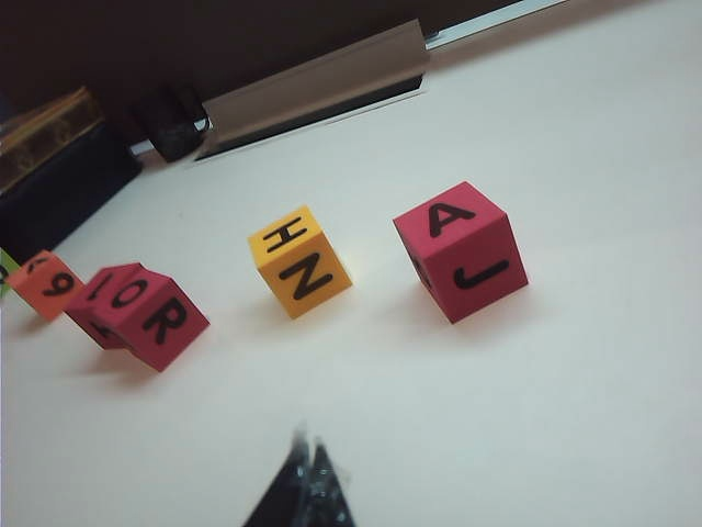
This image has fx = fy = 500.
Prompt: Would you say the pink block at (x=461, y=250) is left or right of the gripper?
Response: Right.

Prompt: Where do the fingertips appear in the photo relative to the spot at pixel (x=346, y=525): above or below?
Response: Above.

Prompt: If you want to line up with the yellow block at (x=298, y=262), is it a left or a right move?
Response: Left.

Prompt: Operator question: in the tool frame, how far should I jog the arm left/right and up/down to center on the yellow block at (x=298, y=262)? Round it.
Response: 3 centimetres left, 9 centimetres down.

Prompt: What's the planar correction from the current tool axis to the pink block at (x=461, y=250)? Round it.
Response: 6 centimetres right, 5 centimetres down.

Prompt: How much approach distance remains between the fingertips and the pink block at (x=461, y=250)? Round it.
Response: About 17 centimetres.

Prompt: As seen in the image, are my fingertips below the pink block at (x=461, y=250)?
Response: Yes.

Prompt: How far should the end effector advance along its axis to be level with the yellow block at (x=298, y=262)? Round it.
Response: About 22 centimetres.

